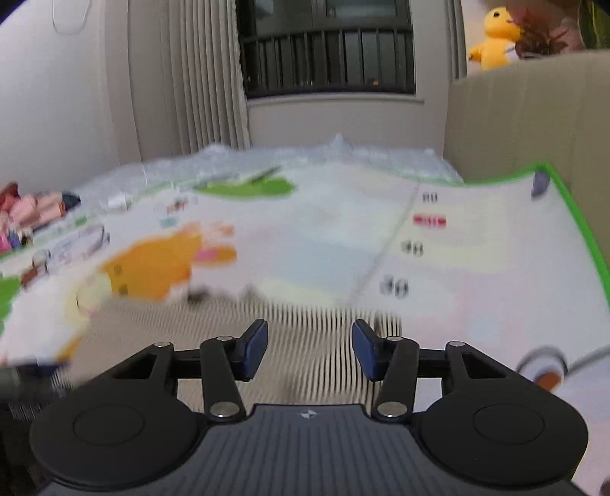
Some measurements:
<question>I'd like the distance from the camera to point column 429, row 103.</question>
<answer>1583 mm</answer>
<question>Compared with point column 191, row 265, is point column 406, row 202 farther from the camera?</question>
<answer>Yes</answer>
<question>Where along the depth axis is point column 149, row 470, counting from the camera?</question>
<answer>34 mm</answer>
<question>how far apart point column 101, row 108 and point column 406, row 202</question>
<answer>1928 mm</answer>
<question>What's the range from the camera to point column 467, row 198?</question>
<answer>450 mm</answer>
<question>Tell me the distance between the camera and point column 447, row 397.</question>
<answer>56 mm</answer>
<question>Point column 467, row 198 from point column 149, row 470, distance?</question>
<answer>544 mm</answer>
